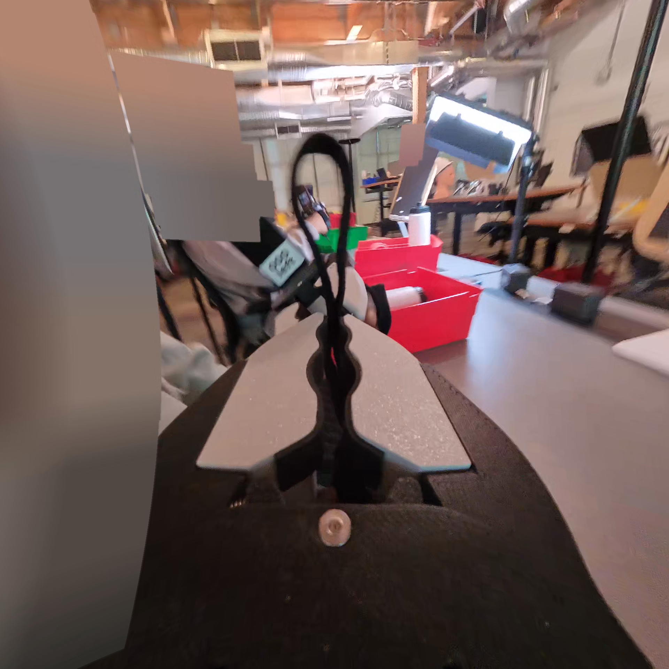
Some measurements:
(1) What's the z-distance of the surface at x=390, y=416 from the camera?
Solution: ~7.7 cm
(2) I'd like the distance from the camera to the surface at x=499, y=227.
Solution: ~264.7 cm
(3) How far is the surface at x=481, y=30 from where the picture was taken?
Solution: ~418.0 cm
